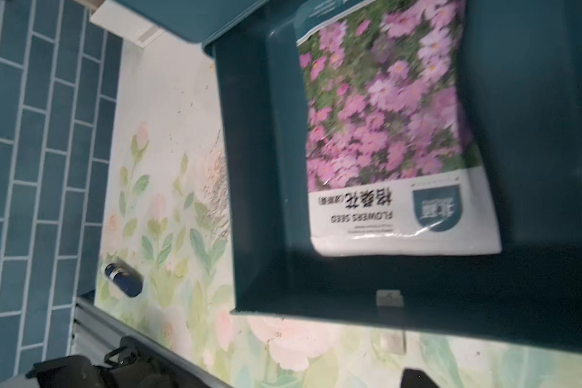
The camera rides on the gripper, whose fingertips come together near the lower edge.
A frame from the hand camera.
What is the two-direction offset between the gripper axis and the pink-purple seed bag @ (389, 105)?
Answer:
6.6 centimetres right, 5.1 centimetres up.
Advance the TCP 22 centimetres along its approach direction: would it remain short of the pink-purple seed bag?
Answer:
No.
